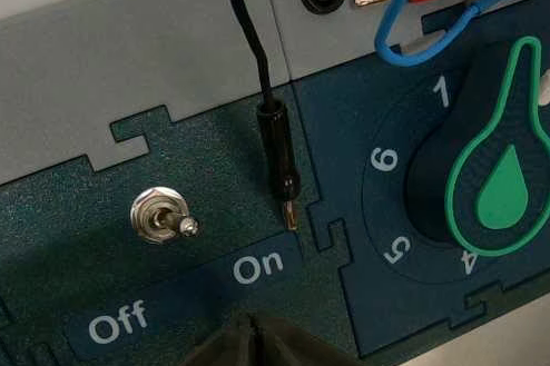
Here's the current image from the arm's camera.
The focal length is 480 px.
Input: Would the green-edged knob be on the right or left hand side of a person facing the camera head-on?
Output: left
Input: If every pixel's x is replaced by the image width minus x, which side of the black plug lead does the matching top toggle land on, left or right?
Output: right
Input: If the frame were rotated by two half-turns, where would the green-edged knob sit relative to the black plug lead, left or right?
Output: right
